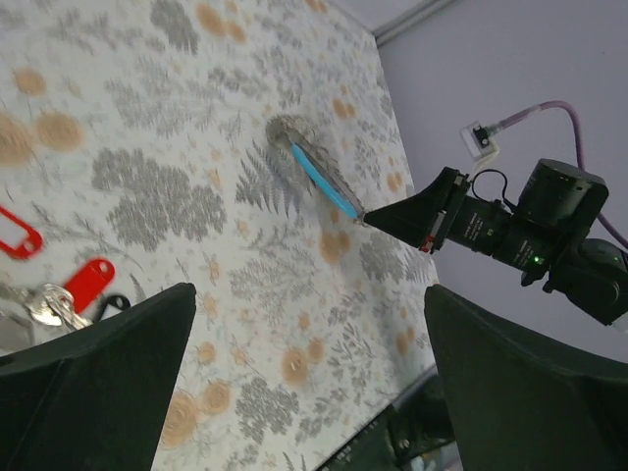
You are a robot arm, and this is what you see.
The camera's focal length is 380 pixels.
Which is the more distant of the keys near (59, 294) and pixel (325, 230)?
Pixel (325, 230).
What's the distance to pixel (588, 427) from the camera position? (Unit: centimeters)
6.1 cm.
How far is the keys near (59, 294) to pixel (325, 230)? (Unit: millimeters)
332 mm.
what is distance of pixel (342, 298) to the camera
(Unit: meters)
0.520 m.
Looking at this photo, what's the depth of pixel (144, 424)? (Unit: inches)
4.2 in.
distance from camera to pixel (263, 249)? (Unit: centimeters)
42.4 cm.
